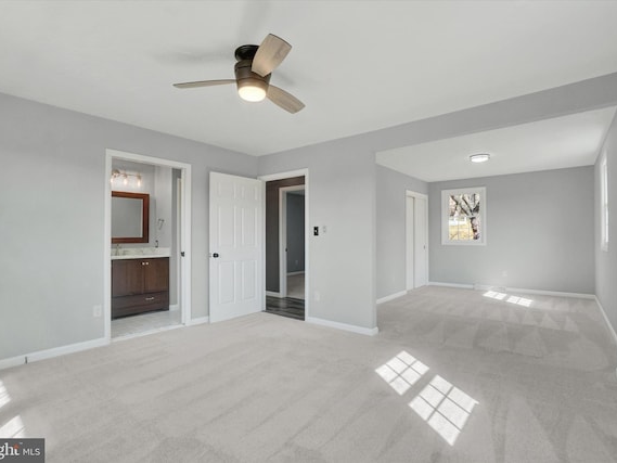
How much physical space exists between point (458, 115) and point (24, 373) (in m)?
4.72

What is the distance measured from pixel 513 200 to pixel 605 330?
3.32 m

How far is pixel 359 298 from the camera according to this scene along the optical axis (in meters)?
4.05

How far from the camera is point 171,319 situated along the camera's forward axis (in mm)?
4604

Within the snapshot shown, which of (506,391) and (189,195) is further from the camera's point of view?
(189,195)

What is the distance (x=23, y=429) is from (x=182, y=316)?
7.56 feet

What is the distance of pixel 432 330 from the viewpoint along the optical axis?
4038 millimetres

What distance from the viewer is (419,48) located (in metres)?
2.22

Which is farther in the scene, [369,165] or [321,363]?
[369,165]

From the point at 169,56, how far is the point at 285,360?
2728mm

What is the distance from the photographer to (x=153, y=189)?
5.48m

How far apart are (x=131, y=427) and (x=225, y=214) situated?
3021mm

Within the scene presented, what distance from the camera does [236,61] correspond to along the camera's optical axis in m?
2.40

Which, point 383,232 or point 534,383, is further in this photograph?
point 383,232

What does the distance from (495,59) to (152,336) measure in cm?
438

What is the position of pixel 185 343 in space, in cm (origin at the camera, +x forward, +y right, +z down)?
(362, -136, 124)

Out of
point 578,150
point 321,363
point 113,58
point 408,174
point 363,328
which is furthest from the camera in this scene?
point 408,174

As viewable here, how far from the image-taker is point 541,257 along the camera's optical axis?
20.6ft

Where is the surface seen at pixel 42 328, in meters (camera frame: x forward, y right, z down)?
(3.18, -2.57, 0.93)

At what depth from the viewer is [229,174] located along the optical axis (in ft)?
15.9

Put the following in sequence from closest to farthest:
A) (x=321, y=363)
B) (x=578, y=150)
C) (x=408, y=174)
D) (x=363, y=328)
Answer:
(x=321, y=363) < (x=363, y=328) < (x=578, y=150) < (x=408, y=174)

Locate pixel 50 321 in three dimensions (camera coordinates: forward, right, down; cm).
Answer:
(322, -253, 88)

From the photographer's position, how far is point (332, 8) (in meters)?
1.84
